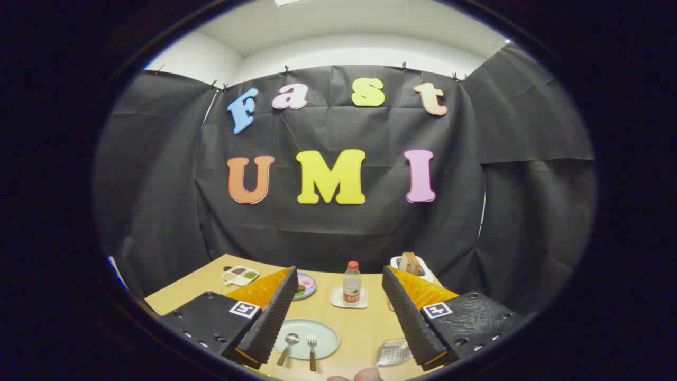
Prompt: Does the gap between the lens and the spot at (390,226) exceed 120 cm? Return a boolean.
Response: false

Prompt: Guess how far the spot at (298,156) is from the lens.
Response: about 83.3 cm

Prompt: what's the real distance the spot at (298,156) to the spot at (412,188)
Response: about 60.1 cm

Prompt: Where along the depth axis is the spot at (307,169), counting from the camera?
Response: about 83.1 cm

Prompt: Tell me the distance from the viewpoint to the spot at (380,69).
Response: about 81.3 cm

